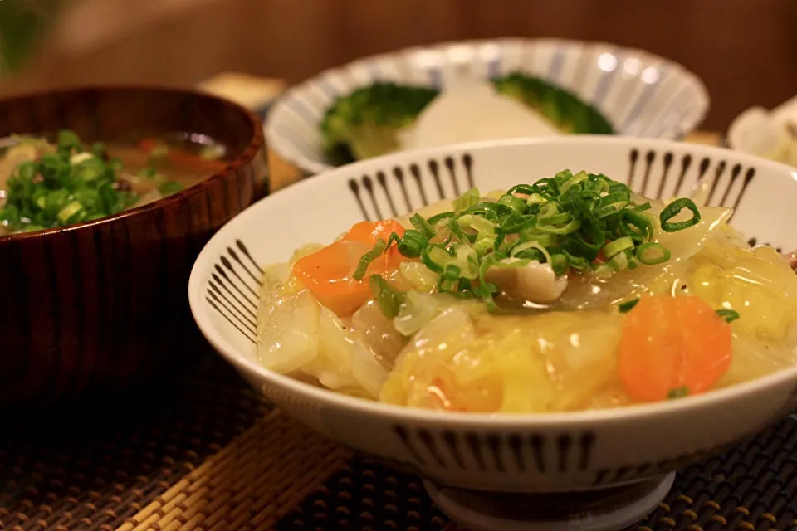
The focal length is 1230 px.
the cabbage piece at pixel (x=506, y=362) further than 7 inches from cam
Yep
How far into the scene is the spot at pixel (x=330, y=280), counting from the camera (inches)? A rough figure will do. Just the number.
11
Which of the sliced carrot in soup at pixel (x=344, y=265) and the broccoli floret at pixel (x=554, y=104) is at the greater distance from the camera?
broccoli floret
If I'm looking through this camera, how far away is the carrot slice at pixel (x=672, y=348) (inches)? A rough figure will do. Just the number.
10
So how far away from us is the white ceramic bowl at pixel (x=554, y=61) in this picture (inches)? A rough figure will do. Just the number.
22
So how far away from us is the spot at pixel (x=369, y=251) in this picture (inches)? A rough figure will do. Just the number.
11
Taking depth into account, what's the distance between the white ceramic bowl at pixel (x=554, y=61) and the sliced carrot in soup at pixel (x=344, y=265) (inches)? A rough figure will do. Just the number.
11
